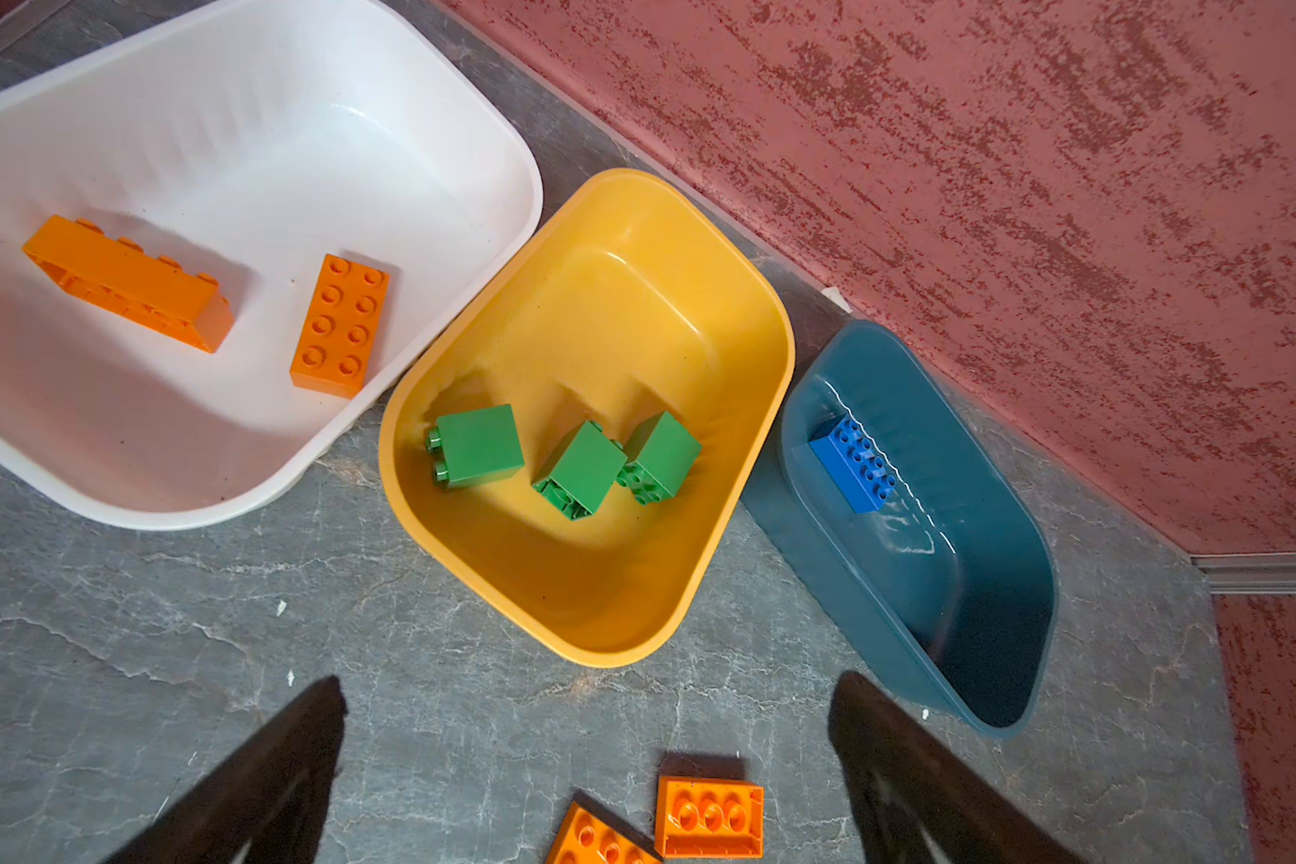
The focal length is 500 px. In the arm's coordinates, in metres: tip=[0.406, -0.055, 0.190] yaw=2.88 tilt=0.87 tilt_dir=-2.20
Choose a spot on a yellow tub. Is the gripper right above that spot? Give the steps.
Yellow tub: at (628, 319)
Going straight down, the gripper lands at: (443, 644)
Error right in the picture ≈ 0.107 m
Error up in the picture ≈ 0.191 m
Picture right, in the arm's axes = (cos(yaw), sin(yaw)) = (cos(2.88), sin(2.88)) = (-0.966, 0.259)
Picture up, in the arm's axes = (-sin(yaw), cos(yaw)) = (-0.259, -0.966)
Move = error right * picture right + error up * picture up = 0.107 * (-0.966, 0.259) + 0.191 * (-0.259, -0.966) = (-0.153, -0.157) m
Target = tip + move = (0.406, -0.055) + (-0.153, -0.157) = (0.253, -0.212) m
Distance to move = sqrt((-0.153)^2 + (-0.157)^2) = 0.219 m
Lined up (within 0.02 m)? 0.219 >= 0.02, so no
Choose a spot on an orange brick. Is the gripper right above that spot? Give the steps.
Orange brick: at (707, 813)
Going straight down, the gripper lands at: (443, 644)
Error right in the picture ≈ 0.144 m
Error up in the picture ≈ -0.085 m
Picture right, in the arm's axes = (cos(yaw), sin(yaw)) = (cos(2.88), sin(2.88)) = (-0.966, 0.259)
Picture up, in the arm's axes = (-sin(yaw), cos(yaw)) = (-0.259, -0.966)
Move = error right * picture right + error up * picture up = 0.144 * (-0.966, 0.259) + (-0.085) * (-0.259, -0.966) = (-0.117, 0.119) m
Target = tip + move = (0.406, -0.055) + (-0.117, 0.119) = (0.289, 0.064) m
Distance to move = sqrt((-0.117)^2 + 0.119^2) = 0.167 m
Lined up (within 0.02 m)? 0.167 >= 0.02, so no
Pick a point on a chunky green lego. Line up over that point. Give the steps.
Chunky green lego: at (472, 440)
Going straight down, the gripper lands at: (443, 644)
Error right in the picture ≈ 0.001 m
Error up in the picture ≈ 0.089 m
Picture right, in the arm's axes = (cos(yaw), sin(yaw)) = (cos(2.88), sin(2.88)) = (-0.966, 0.259)
Picture up, in the arm's axes = (-sin(yaw), cos(yaw)) = (-0.259, -0.966)
Move = error right * picture right + error up * picture up = 0.001 * (-0.966, 0.259) + 0.089 * (-0.259, -0.966) = (-0.024, -0.086) m
Target = tip + move = (0.406, -0.055) + (-0.024, -0.086) = (0.382, -0.141) m
Distance to move = sqrt((-0.024)^2 + (-0.086)^2) = 0.089 m
Already lined up (within 0.02 m)? 0.089 >= 0.02, so no
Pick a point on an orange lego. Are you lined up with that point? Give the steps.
Orange lego: at (101, 270)
Going straight down, the gripper lands at: (443, 644)
Error right in the picture ≈ -0.156 m
Error up in the picture ≈ 0.141 m
Picture right, in the arm's axes = (cos(yaw), sin(yaw)) = (cos(2.88), sin(2.88)) = (-0.966, 0.259)
Picture up, in the arm's axes = (-sin(yaw), cos(yaw)) = (-0.259, -0.966)
Move = error right * picture right + error up * picture up = -0.156 * (-0.966, 0.259) + 0.141 * (-0.259, -0.966) = (0.114, -0.177) m
Target = tip + move = (0.406, -0.055) + (0.114, -0.177) = (0.520, -0.232) m
Distance to move = sqrt(0.114^2 + (-0.177)^2) = 0.211 m
Lined up (within 0.02 m)? 0.211 >= 0.02, so no
